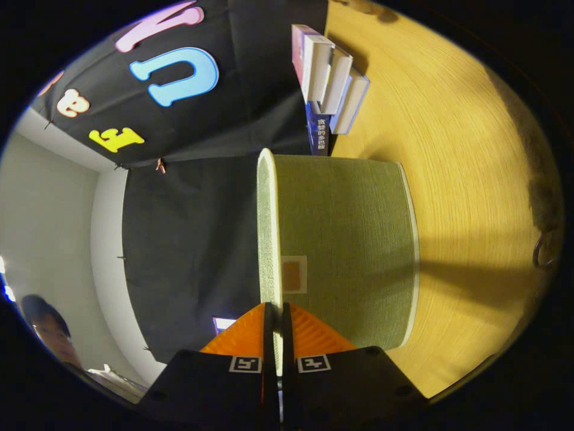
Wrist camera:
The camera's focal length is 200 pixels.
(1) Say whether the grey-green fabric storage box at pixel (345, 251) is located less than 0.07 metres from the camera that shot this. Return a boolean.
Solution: False
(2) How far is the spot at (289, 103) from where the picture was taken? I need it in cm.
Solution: 77.0
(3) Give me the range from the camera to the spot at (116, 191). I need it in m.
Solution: 1.215
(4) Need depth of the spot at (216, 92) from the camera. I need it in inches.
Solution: 24.3
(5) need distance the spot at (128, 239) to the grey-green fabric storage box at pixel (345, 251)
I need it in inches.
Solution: 62.4
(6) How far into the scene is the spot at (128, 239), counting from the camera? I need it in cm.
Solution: 113.0
